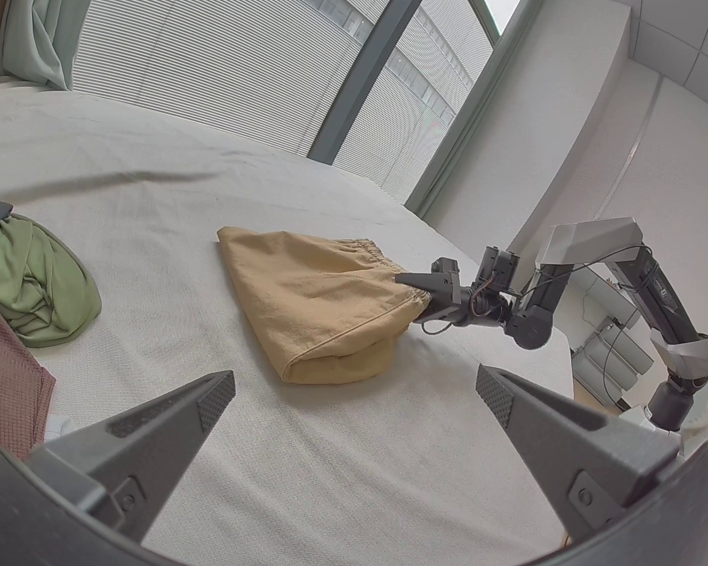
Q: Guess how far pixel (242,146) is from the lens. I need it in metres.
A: ~0.812 m
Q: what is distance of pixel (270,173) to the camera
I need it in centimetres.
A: ~71.6 cm
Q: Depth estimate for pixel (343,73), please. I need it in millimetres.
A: ~1120 mm
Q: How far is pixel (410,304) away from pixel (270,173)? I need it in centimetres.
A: ~62.1 cm
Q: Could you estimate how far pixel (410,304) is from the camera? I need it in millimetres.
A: ~321 mm
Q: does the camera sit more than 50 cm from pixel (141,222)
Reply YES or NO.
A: NO
